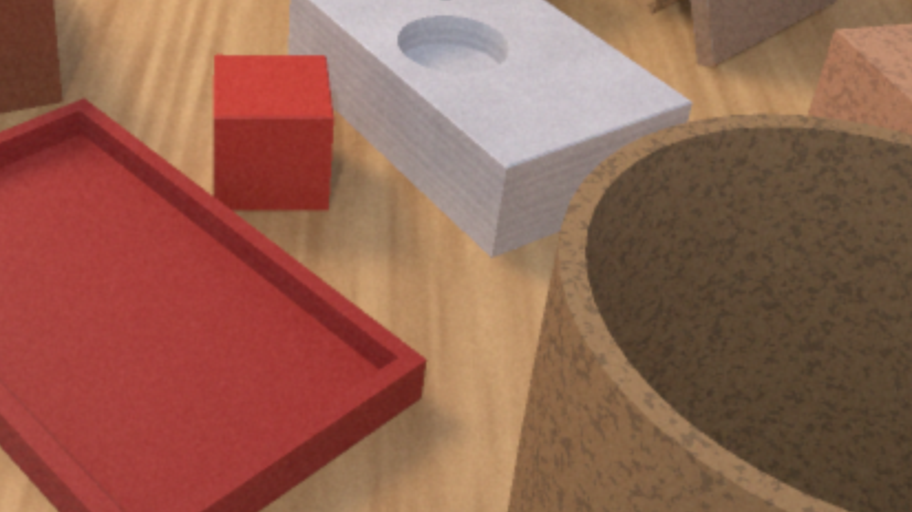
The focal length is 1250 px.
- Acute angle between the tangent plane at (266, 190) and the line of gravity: 0°
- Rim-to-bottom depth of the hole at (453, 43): 10 millimetres
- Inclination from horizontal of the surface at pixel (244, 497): 89°
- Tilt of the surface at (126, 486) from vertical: 90°
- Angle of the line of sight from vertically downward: 50°
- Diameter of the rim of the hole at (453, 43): 32 millimetres
